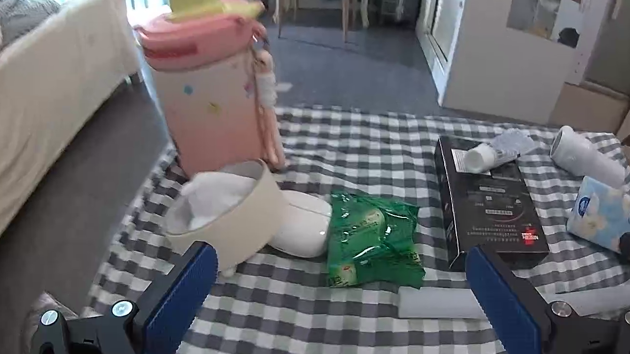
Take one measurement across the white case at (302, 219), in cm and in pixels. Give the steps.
Physical size ~ 4.5 cm
Edges: (294, 256), (309, 194)
Size in pixels = sqrt((309 - 294)**2 + (256 - 194)**2) = 64 px
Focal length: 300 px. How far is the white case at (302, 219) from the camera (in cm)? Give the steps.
Depth = focal length * physical size / size in pixels = 300 * 4.5 / 64 = 21.1 cm
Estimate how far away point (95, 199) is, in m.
0.835
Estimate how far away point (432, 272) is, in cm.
19.1
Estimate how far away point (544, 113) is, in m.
1.274
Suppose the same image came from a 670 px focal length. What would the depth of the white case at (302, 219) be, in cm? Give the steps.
Depth = focal length * physical size / size in pixels = 670 * 4.5 / 64 = 47.1 cm
